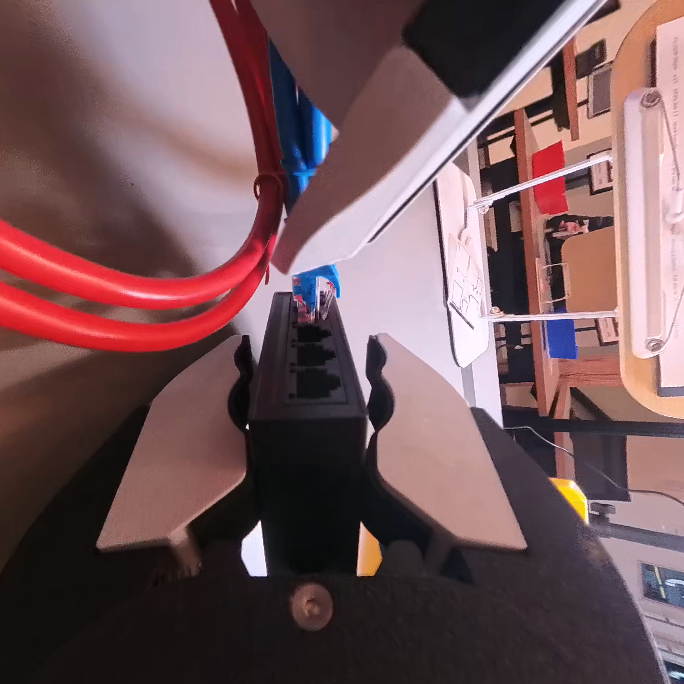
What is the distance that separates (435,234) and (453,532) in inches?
13.32

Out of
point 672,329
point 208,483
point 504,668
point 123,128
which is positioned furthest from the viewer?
point 672,329

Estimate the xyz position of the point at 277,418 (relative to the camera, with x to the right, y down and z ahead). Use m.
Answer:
(-0.013, 0.015, 0.066)

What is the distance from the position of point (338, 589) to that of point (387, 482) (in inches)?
0.99

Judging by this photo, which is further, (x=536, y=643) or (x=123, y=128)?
(x=123, y=128)

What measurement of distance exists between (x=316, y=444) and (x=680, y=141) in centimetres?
39.5

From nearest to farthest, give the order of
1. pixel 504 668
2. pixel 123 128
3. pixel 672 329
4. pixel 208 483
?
pixel 504 668 → pixel 208 483 → pixel 123 128 → pixel 672 329

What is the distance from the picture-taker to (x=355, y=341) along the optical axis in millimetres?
222

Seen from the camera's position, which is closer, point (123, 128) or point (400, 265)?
point (123, 128)

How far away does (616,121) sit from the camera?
32.0 centimetres

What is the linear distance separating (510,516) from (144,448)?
3.05 inches

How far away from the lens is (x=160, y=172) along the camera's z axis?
0.121m

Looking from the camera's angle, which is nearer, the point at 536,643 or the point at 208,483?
the point at 536,643

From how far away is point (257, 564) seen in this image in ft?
0.457

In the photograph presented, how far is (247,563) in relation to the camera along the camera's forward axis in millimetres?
136

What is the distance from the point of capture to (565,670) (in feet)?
0.144

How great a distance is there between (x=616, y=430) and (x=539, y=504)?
1553 millimetres

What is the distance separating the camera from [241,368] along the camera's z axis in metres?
0.108

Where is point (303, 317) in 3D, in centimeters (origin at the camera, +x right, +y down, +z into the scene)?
(-1.3, -0.7, 10.8)

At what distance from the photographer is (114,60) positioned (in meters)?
0.111

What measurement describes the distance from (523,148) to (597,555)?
169.9 centimetres

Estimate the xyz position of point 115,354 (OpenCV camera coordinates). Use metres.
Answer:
(-0.071, 0.004, 0.102)

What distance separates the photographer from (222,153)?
5.70 inches
